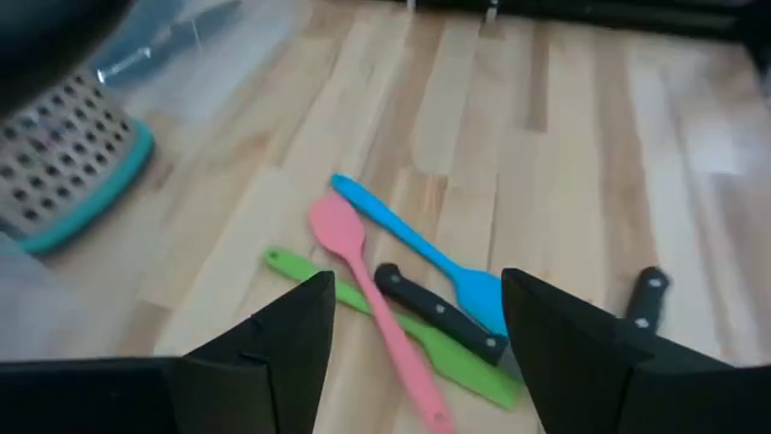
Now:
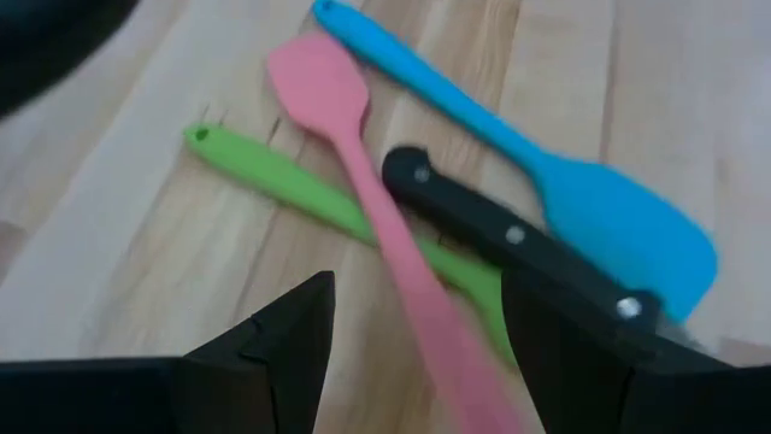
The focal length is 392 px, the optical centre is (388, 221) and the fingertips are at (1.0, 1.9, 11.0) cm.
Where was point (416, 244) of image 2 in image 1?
[392, 314]
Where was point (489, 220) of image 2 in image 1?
[427, 301]
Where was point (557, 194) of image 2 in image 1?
[464, 288]
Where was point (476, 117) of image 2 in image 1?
[423, 246]
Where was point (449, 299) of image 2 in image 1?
[411, 343]
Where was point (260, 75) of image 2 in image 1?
[304, 220]
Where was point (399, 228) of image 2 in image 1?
[382, 305]
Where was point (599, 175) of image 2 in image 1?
[486, 278]
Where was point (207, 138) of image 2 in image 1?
[278, 258]
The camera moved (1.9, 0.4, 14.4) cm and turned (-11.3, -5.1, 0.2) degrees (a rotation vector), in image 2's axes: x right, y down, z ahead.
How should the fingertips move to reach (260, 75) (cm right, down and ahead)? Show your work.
Match in image 1: (304, 220)
Lens distortion: small
Without the rotation = (304, 220) rotated by (11.3, 5.1, -0.2) degrees = (339, 142)
Disparity in x = 339 - 260 = 79 px
Pixels from centre = 339 - 388 = -49 px
Depth = (focal length * move right - pixels from centre * move ahead) / disparity = (392 * 1.9 - (-49) * 14.4) / 79 = (744.8 - (-705.6)) / 79 = 1450.4 / 79 = 18.4 cm
Right of the camera = (x - centre x) * depth / focal length = (260 - 388) * 18.4 / 392 = -6.0 cm
Down from the camera = (y - centre y) * depth / focal length = (75 - 221) * 18.4 / 392 = -6.9 cm
Offset = (right, down, depth) - fingertips = (-6.0, -6.9, 18.4) - (1.0, 1.9, 11.0) = (-7.0, -8.8, 7.4) cm
Between the fingers? no
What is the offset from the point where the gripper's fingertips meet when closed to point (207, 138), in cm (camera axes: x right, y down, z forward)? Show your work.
Match in image 1: (278, 258)
Lens distortion: small
Without the rotation = (278, 258) rotated by (11.3, 5.1, -0.2) degrees = (315, 181)
Disparity in x = 315 - 207 = 108 px
Pixels from centre = 315 - 388 = -73 px
Depth = (focal length * move right - pixels from centre * move ahead) / disparity = (392 * 1.9 - (-73) * 14.4) / 108 = (744.8 - (-1051.2)) / 108 = 1796 / 108 = 16.6 cm
Right of the camera = (x - centre x) * depth / focal length = (207 - 388) * 16.6 / 392 = -7.7 cm
Down from the camera = (y - centre y) * depth / focal length = (138 - 221) * 16.6 / 392 = -3.5 cm
Offset = (right, down, depth) - fingertips = (-7.7, -3.5, 16.6) - (1.0, 1.9, 11.0) = (-8.7, -5.4, 5.6) cm
Between the fingers? no
